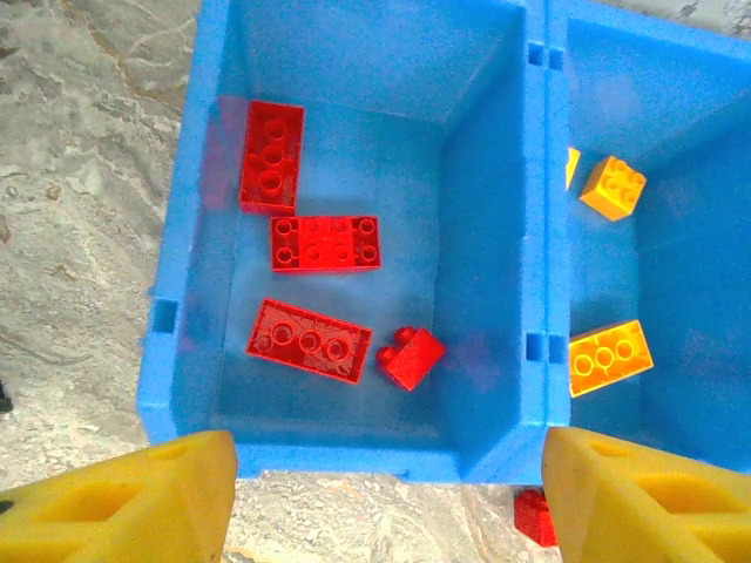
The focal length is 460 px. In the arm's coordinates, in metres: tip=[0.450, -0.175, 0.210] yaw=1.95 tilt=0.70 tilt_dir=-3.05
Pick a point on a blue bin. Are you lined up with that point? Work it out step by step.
Blue bin: at (437, 104)
Where the gripper would land if it went straight down: (313, 407)
Error right in the picture ≈ 0.070 m
Error up in the picture ≈ 0.190 m
Picture right, in the arm's axes = (cos(yaw), sin(yaw)) = (cos(1.95), sin(1.95)) = (-0.370, 0.929)
Picture up, in the arm's axes = (-sin(yaw), cos(yaw)) = (-0.929, -0.370)
Move = error right · picture right + error up · picture up = 0.070 · (-0.370, 0.929) + 0.190 · (-0.929, -0.370) = (-0.202, -0.005) m
New position = tip + move = (0.450, -0.175) + (-0.202, -0.005) = (0.248, -0.180) m
Length of the move = √((-0.202)² + (-0.005)²) = 0.202 m
Lined up (within 0.02 m)? 0.202 ≥ 0.02, so no
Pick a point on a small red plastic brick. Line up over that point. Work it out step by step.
Small red plastic brick: at (293, 337)
Where the gripper would land if it went straight down: (313, 407)
Error right in the picture ≈ -0.014 m
Error up in the picture ≈ 0.039 m
Picture right, in the arm's axes = (cos(yaw), sin(yaw)) = (cos(1.95), sin(1.95)) = (-0.370, 0.929)
Picture up, in the arm's axes = (-sin(yaw), cos(yaw)) = (-0.929, -0.370)
Move = error right · picture right + error up · picture up = -0.014 · (-0.370, 0.929) + 0.039 · (-0.929, -0.370) = (-0.031, -0.027) m
New position = tip + move = (0.450, -0.175) + (-0.031, -0.027) = (0.419, -0.202) m
Length of the move = √((-0.031)² + (-0.027)²) = 0.041 m
Lined up to begin with (within 0.02 m)? 0.041 ≥ 0.02, so no
